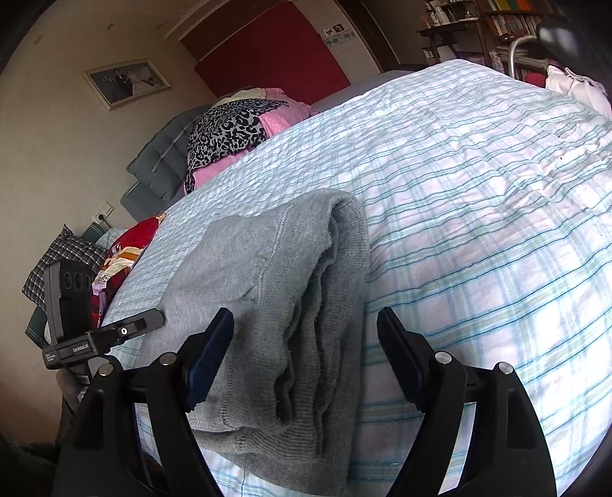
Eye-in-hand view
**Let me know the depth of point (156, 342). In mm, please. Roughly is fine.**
174 mm

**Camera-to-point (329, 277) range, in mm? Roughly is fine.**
137 mm

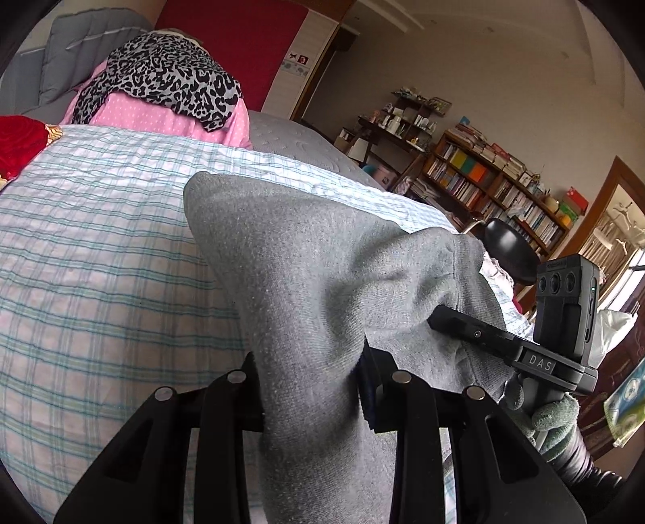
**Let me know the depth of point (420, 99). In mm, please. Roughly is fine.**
2427 mm

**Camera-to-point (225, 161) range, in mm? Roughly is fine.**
442 mm

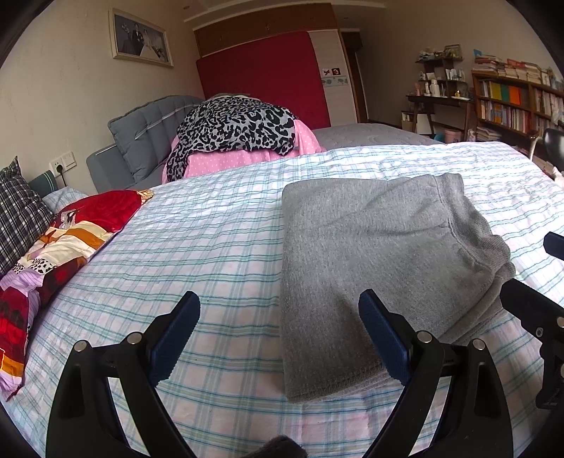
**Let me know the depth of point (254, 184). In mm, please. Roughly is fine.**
467 mm

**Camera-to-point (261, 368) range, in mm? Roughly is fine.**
147 mm

